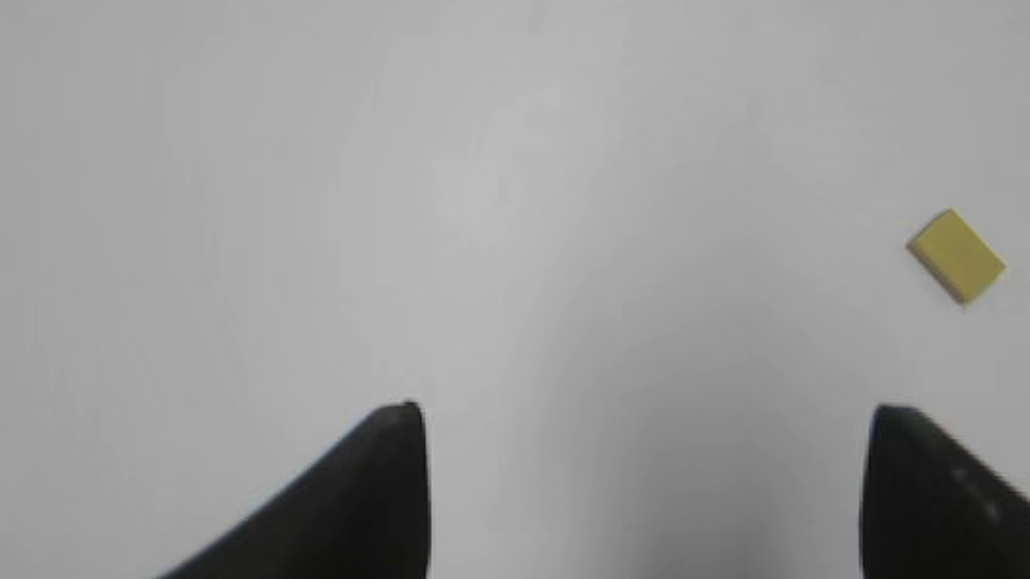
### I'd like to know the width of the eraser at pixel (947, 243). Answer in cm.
2.3

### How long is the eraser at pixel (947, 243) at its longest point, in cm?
3.3

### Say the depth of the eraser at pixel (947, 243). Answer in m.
0.382

